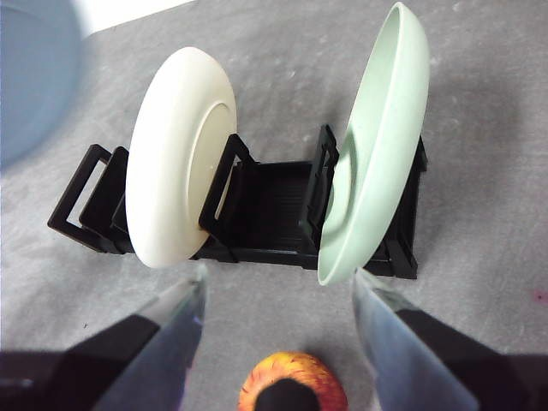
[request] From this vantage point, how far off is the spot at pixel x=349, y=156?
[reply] 37.2cm
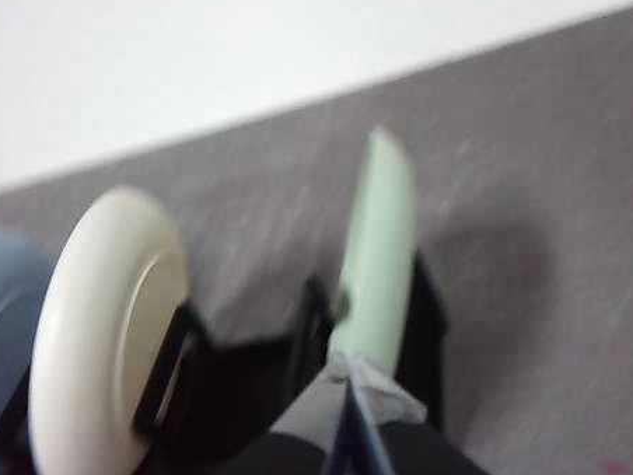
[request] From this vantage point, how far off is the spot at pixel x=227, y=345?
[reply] 48.8cm
